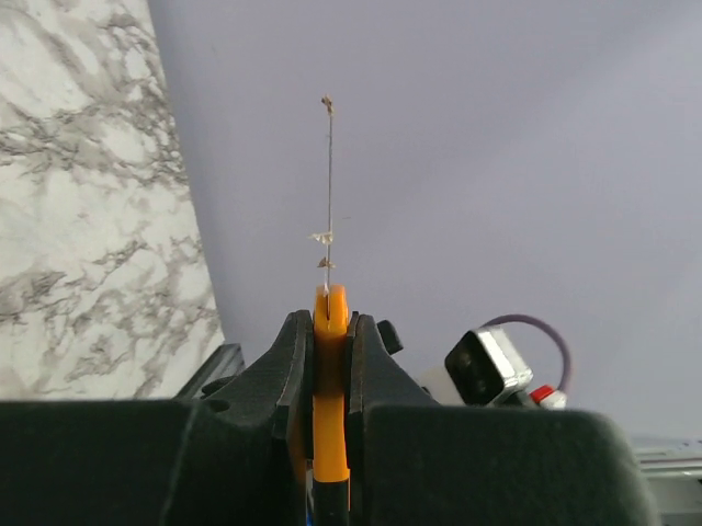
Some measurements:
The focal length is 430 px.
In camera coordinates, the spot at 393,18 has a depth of 622mm.
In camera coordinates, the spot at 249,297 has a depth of 758mm.
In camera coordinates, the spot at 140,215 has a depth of 545mm.
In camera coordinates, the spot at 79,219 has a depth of 437mm.
